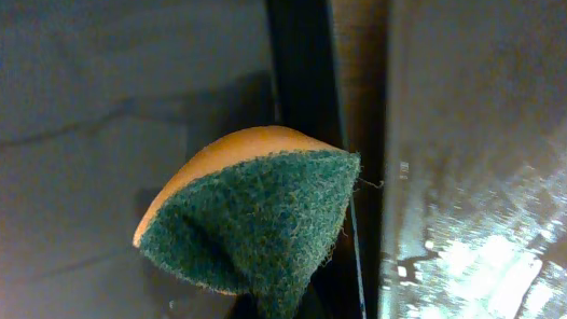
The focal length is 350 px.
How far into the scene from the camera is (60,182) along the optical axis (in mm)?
109

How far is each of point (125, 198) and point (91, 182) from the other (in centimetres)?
1.2

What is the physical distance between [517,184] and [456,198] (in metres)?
0.03

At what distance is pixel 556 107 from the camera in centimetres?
12.9

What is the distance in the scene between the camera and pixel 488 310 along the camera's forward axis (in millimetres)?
136

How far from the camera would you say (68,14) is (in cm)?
10.5

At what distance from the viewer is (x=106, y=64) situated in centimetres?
10.7

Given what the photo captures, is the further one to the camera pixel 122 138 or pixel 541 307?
pixel 541 307

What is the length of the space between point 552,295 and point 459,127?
0.267ft

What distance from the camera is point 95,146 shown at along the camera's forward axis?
0.11 meters

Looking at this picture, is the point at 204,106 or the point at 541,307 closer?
the point at 204,106

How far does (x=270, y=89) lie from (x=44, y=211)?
81 millimetres

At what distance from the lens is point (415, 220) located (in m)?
0.13

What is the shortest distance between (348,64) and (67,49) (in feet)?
0.29

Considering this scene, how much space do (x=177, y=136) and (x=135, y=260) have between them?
4.2cm

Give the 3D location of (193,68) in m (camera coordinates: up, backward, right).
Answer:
(0.028, -0.109, -0.028)

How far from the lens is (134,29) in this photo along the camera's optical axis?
0.352ft

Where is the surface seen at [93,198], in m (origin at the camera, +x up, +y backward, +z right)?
(-0.013, -0.110, -0.060)

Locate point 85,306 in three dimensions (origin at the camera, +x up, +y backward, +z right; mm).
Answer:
(-49, -114, -65)

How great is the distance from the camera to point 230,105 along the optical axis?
11.1cm

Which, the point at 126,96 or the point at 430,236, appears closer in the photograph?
the point at 126,96
